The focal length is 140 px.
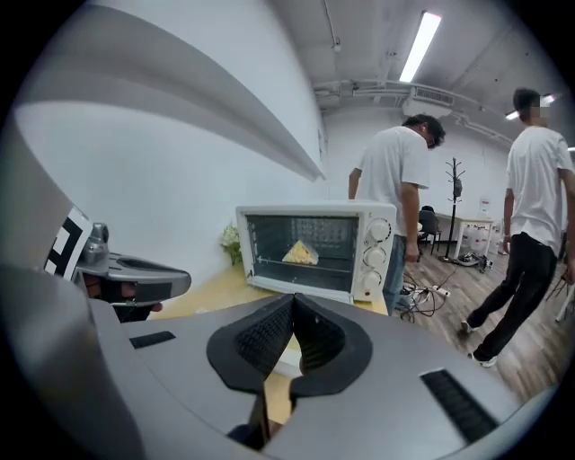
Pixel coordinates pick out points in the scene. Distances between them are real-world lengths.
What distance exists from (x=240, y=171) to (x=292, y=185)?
0.78m

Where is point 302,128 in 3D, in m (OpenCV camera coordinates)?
(0.091, -0.918, 1.072)

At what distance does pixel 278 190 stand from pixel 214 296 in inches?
33.55

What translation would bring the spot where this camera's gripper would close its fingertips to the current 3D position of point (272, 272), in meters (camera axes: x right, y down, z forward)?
(-0.058, 0.094, 0.329)

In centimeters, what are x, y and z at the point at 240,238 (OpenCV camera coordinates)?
(-16.3, 3.2, 40.8)

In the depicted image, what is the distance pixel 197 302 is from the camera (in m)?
0.35

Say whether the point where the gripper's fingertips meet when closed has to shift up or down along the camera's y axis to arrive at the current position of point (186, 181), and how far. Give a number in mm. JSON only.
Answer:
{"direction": "up", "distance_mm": 214}

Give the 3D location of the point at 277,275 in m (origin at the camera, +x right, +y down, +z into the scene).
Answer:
(-0.050, 0.154, 0.428)

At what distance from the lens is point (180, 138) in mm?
325

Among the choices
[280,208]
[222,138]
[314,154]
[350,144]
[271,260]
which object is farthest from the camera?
[350,144]

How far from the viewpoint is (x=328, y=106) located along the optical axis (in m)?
2.35

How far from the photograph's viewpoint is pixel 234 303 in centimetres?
36.2

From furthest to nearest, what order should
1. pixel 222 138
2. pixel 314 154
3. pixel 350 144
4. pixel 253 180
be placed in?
pixel 350 144 → pixel 314 154 → pixel 253 180 → pixel 222 138

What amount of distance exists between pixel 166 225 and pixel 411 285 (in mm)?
2189

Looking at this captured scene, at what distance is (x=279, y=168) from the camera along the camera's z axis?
106.2cm

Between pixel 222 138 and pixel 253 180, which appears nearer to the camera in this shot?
pixel 222 138

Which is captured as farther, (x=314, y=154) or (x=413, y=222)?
(x=314, y=154)

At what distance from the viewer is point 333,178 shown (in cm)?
290.7

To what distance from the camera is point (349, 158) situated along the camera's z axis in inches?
106.62

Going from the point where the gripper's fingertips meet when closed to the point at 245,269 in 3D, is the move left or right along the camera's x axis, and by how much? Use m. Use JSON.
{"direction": "left", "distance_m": 0.150}

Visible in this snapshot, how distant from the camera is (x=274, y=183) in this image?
98.7 centimetres

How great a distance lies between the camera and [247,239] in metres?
0.41

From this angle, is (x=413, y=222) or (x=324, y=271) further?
(x=413, y=222)

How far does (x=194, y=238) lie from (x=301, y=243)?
1.238 ft

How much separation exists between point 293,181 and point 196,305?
1296 mm

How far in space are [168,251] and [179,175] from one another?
9.62 inches

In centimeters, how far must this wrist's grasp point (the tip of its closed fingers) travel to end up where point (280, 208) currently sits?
25.3
